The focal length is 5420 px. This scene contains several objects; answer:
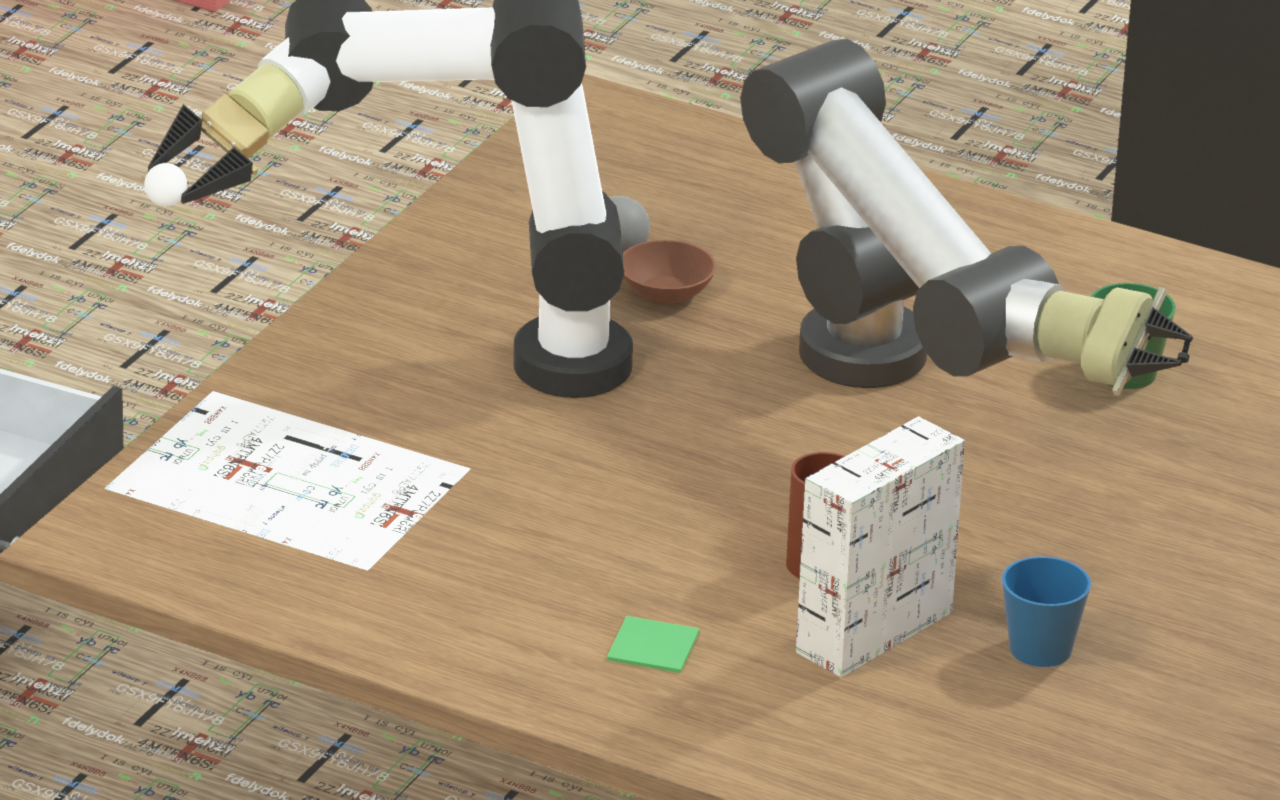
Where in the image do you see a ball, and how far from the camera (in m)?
(165, 184), 5.418 m

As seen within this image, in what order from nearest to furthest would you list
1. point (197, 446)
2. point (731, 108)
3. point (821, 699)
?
point (821, 699), point (197, 446), point (731, 108)

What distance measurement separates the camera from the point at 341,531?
17.397 feet

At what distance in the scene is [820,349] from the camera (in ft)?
18.240

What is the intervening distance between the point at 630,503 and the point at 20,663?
1.080 m

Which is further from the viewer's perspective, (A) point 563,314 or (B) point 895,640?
(A) point 563,314

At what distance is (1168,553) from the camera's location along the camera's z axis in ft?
17.441

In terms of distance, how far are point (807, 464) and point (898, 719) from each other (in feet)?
1.023

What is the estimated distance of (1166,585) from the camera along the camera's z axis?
5268mm

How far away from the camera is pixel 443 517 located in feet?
17.488

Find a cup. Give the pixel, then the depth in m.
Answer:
[1044,608], 5.092 m

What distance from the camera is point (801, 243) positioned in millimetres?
5541

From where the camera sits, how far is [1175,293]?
574.4cm

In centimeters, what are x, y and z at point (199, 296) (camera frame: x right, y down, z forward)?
(-55.8, -13.1, 686.9)

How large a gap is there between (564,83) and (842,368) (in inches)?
17.62

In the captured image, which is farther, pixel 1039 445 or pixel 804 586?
pixel 1039 445

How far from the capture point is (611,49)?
294.04 inches

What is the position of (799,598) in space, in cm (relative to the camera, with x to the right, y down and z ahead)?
(15.0, 18.7, 511.6)

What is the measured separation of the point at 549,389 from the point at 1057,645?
0.673 metres
